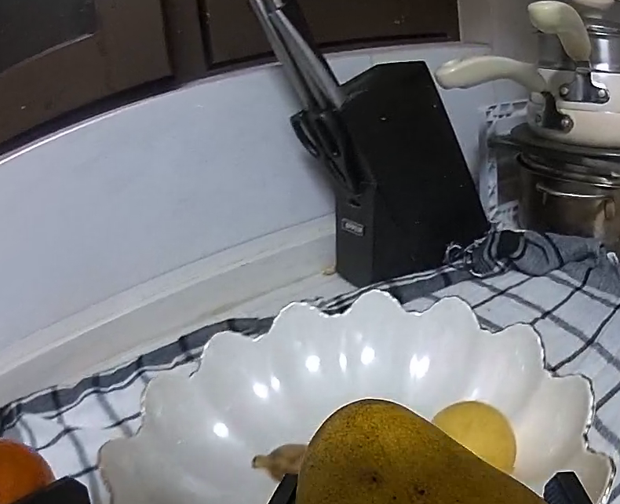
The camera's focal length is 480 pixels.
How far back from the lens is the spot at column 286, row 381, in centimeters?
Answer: The camera is 34.9 cm from the spot at column 286, row 381.
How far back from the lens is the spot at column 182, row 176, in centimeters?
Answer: The camera is 50.8 cm from the spot at column 182, row 176.
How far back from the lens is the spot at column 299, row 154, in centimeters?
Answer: The camera is 55.2 cm from the spot at column 299, row 154.
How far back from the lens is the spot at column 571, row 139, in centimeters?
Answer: The camera is 46.4 cm from the spot at column 571, row 139.
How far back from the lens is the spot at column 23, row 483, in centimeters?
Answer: The camera is 13.2 cm from the spot at column 23, row 483.
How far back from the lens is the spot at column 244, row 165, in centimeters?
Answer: The camera is 53.1 cm from the spot at column 244, row 165.
